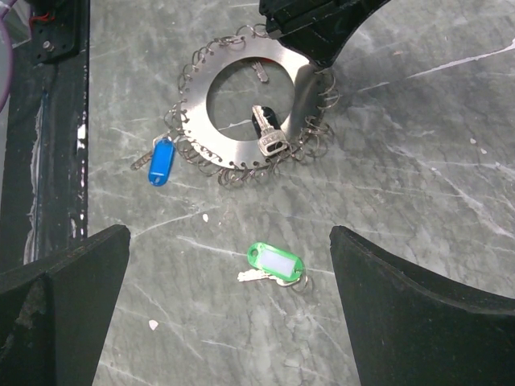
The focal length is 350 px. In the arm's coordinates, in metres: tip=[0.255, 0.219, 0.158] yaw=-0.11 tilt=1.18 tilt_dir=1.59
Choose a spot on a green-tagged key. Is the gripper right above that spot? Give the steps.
Green-tagged key: at (273, 260)
Where the gripper would land: (290, 263)
Error right in the image: about -0.014 m
Error up in the image: about 0.002 m
Image right, in the arm's axes = (cos(yaw), sin(yaw)) = (cos(-0.11), sin(-0.11)) = (0.994, -0.110)
Image up, in the arm's axes = (-sin(yaw), cos(yaw)) = (0.110, 0.994)
Move = error right * image right + error up * image up = -0.014 * (0.994, -0.110) + 0.002 * (0.110, 0.994) = (-0.014, 0.004) m
Goal = tip + move = (0.255, 0.219) + (-0.014, 0.004) = (0.241, 0.223) m
Length of the move = sqrt((-0.014)^2 + 0.004^2) = 0.015 m
Lined up (within 0.02 m)? 0.015 < 0.02, so yes
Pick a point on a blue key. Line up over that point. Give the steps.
Blue key: at (164, 150)
Where the gripper would land: (290, 263)
Error right in the image: about -0.121 m
Error up in the image: about 0.114 m
Image right, in the arm's axes = (cos(yaw), sin(yaw)) = (cos(-0.11), sin(-0.11)) = (0.994, -0.110)
Image up, in the arm's axes = (-sin(yaw), cos(yaw)) = (0.110, 0.994)
Move = error right * image right + error up * image up = -0.121 * (0.994, -0.110) + 0.114 * (0.110, 0.994) = (-0.108, 0.127) m
Goal = tip + move = (0.255, 0.219) + (-0.108, 0.127) = (0.147, 0.346) m
Length of the move = sqrt((-0.108)^2 + 0.127^2) = 0.167 m
Lined up before moving (within 0.02 m)? 0.167 >= 0.02, so no
